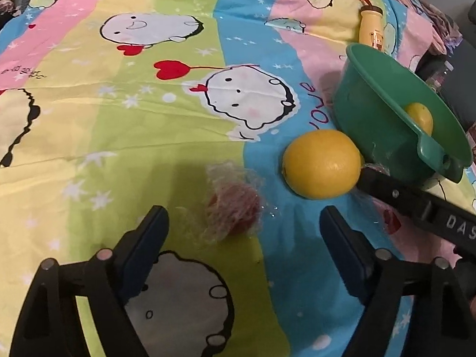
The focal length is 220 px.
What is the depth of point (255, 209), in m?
0.127
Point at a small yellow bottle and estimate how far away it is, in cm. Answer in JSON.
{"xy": [371, 36], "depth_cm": 43.4}
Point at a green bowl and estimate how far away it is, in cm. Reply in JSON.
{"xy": [373, 94], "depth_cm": 16.6}
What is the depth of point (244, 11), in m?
0.415
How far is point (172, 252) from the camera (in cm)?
11.4
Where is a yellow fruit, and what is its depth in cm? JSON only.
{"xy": [322, 164], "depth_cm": 13.9}
